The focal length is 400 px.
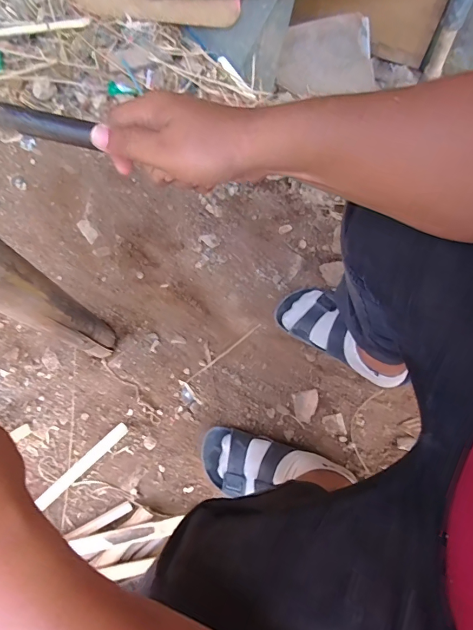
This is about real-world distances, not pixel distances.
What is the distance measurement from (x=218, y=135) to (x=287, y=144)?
5.0 centimetres

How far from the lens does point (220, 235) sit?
82.2 cm

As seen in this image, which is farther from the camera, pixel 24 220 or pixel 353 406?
pixel 24 220

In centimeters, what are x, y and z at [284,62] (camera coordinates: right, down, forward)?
(10.1, -52.2, 81.3)

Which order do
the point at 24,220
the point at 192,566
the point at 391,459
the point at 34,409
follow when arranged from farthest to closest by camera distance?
the point at 24,220
the point at 34,409
the point at 391,459
the point at 192,566

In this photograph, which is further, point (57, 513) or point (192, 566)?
point (57, 513)

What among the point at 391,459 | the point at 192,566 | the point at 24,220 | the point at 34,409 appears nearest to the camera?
the point at 192,566

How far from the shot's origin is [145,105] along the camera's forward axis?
1.002 feet

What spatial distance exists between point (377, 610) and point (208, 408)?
1.524 feet

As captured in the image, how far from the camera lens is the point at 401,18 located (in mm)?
715

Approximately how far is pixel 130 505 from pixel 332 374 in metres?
0.432

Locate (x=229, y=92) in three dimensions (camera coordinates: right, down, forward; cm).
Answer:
(-1.4, -46.8, 83.3)

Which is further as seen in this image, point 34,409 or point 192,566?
point 34,409

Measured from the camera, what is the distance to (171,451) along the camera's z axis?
0.737 metres

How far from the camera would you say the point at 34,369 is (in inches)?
31.24

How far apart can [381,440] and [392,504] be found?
1.230 feet

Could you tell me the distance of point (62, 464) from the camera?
74.4 centimetres

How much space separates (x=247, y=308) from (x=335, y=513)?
474 millimetres

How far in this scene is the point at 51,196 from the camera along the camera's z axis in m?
0.885

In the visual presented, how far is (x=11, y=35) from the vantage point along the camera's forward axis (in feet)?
3.033

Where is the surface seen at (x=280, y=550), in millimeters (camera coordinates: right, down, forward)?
(36, 192, 324)

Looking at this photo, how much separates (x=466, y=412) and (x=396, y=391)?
14.09 inches

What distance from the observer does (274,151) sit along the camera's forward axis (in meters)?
0.291
